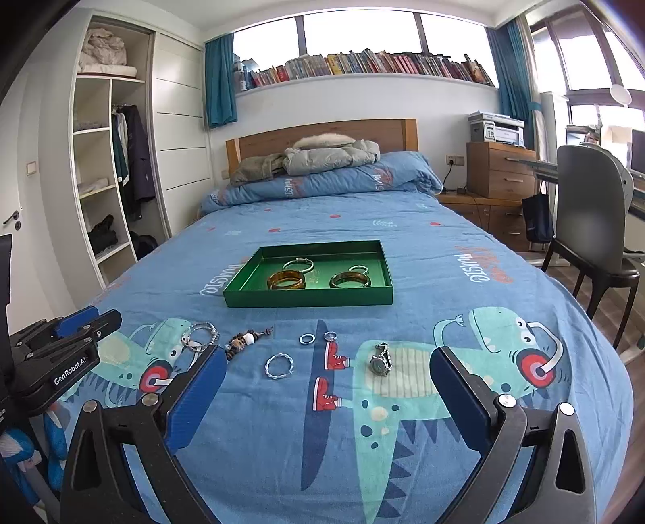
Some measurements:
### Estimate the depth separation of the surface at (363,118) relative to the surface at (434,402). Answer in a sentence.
The gap is 144.9cm.

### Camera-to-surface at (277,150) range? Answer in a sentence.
The surface at (277,150) sits about 181.7cm away.

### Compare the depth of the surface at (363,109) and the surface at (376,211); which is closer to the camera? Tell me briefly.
The surface at (376,211), by the look of it.

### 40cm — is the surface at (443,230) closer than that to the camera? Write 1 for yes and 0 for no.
0

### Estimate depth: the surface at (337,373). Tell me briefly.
29.5cm from the camera.

